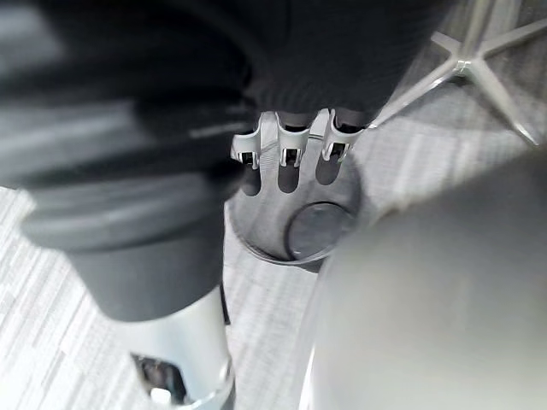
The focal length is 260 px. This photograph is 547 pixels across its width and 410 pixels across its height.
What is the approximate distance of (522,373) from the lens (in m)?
0.12

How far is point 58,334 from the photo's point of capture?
0.84 m

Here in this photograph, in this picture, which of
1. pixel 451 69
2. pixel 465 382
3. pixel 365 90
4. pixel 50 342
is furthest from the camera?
pixel 50 342

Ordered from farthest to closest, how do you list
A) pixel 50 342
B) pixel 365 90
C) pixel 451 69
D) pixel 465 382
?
pixel 50 342
pixel 451 69
pixel 465 382
pixel 365 90

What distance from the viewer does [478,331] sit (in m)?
0.14

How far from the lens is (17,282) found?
40.05 inches

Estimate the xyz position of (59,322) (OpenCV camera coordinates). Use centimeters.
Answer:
(-68.8, 35.9, 85.4)

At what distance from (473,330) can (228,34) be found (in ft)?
0.62

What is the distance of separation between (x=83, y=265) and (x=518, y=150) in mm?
729

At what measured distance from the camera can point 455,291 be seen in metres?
0.17

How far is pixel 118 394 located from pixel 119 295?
0.88 meters

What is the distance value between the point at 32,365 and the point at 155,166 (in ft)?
3.98

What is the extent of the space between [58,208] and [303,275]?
0.58 metres

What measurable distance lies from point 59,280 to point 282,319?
2.776ft

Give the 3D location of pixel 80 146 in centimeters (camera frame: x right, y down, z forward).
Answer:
(-2.7, -1.0, 3.8)

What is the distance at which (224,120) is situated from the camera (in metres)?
0.05

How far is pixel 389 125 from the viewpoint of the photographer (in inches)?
24.76

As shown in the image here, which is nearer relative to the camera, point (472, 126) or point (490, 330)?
point (490, 330)

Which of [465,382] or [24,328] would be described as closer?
[465,382]

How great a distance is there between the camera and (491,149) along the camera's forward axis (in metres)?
0.53

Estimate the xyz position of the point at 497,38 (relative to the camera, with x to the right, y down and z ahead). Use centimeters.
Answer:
(49.6, -37.7, 53.6)

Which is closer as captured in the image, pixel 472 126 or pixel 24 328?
pixel 472 126

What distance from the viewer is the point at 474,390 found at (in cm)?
12.8
